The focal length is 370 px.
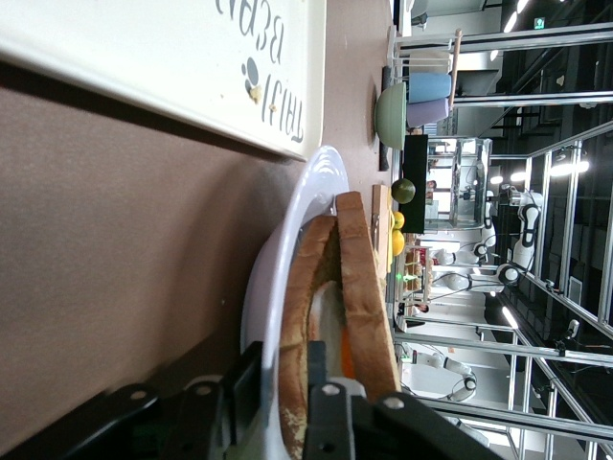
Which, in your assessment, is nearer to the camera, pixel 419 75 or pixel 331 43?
pixel 331 43

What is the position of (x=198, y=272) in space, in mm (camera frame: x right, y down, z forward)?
(-47, 16, 158)

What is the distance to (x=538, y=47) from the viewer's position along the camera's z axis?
3.459 feet

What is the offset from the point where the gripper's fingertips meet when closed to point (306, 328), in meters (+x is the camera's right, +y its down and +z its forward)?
(0.009, -0.015, 0.022)

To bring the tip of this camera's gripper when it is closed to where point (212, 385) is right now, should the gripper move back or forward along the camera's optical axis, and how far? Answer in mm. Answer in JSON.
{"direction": "back", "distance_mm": 46}

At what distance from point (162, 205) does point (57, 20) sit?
0.061 metres

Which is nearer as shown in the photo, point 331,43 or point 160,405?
point 160,405

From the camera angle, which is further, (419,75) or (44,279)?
(419,75)

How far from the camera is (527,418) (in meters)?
1.197

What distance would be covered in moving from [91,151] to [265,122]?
0.409 ft

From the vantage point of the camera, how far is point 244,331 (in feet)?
0.631

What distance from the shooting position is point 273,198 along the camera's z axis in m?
0.237

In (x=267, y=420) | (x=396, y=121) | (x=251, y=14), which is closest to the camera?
(x=267, y=420)

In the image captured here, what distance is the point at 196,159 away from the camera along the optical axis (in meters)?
0.153

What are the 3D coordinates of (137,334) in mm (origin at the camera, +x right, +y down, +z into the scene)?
(-58, 34, 124)

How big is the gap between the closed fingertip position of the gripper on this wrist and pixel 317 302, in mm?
48

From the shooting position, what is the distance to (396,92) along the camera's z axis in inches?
27.70

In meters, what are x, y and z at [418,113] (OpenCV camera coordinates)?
(0.298, -0.331, 1.017)

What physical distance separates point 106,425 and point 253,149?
0.481 ft

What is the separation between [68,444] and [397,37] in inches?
43.00

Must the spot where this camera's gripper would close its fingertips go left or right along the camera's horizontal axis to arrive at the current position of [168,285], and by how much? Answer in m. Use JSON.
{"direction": "left", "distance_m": 0.043}

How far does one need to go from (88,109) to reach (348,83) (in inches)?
15.93

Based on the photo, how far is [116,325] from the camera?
0.115 m

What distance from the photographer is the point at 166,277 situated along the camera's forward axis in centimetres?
13.7

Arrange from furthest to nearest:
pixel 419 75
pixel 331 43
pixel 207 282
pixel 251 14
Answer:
1. pixel 419 75
2. pixel 331 43
3. pixel 251 14
4. pixel 207 282

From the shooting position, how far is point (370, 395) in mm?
169

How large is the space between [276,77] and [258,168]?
6.2 centimetres
